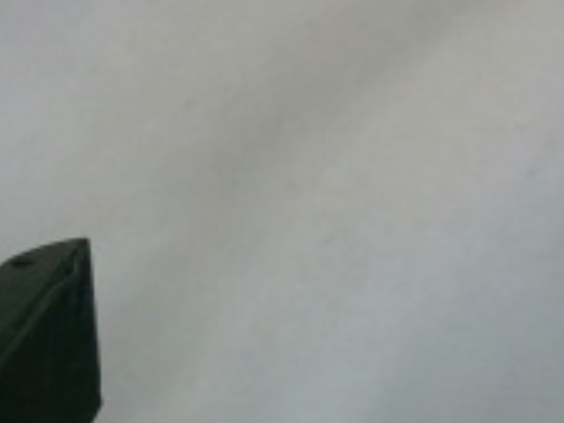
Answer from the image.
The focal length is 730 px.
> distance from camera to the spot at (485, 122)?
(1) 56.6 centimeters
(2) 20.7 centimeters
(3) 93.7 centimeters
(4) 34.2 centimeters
2
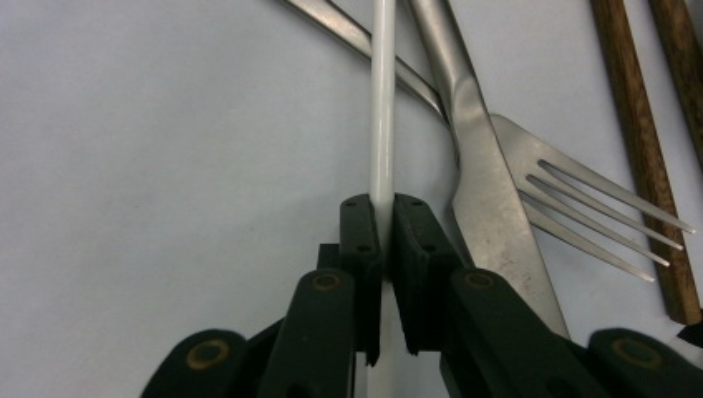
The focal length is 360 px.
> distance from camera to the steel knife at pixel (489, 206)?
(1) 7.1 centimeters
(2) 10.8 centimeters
2
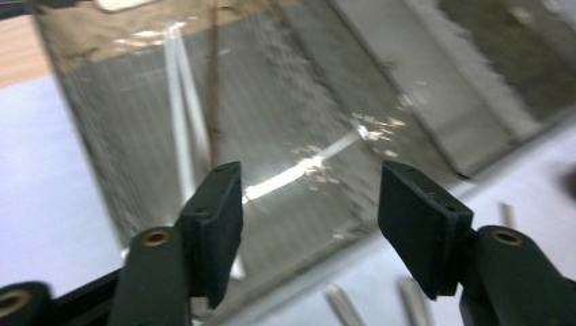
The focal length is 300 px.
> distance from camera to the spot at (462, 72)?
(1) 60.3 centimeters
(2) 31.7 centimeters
2
